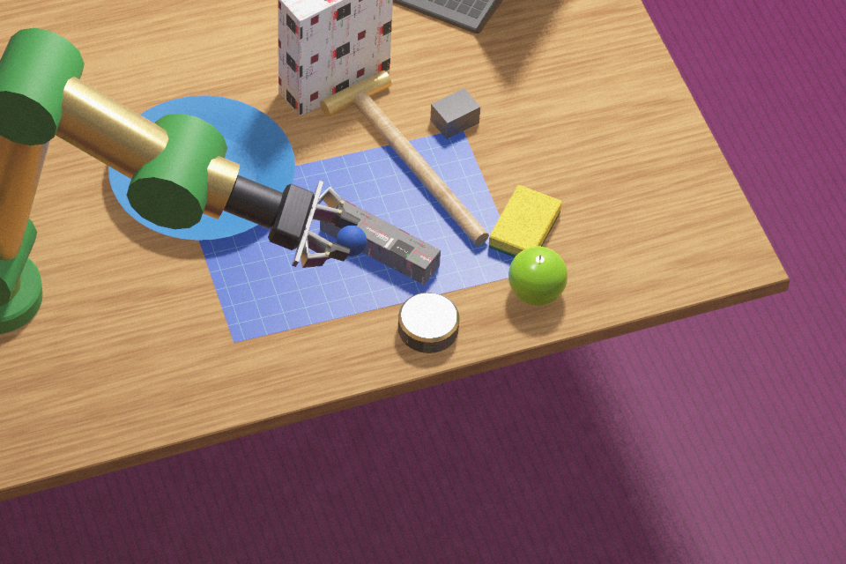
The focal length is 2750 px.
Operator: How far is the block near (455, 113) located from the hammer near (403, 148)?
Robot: 0.10 meters.
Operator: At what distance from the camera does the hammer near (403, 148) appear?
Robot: 4.01 meters.
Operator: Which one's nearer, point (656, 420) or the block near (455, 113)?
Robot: The block near (455, 113).
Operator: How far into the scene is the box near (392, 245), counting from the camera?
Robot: 3.89 meters.
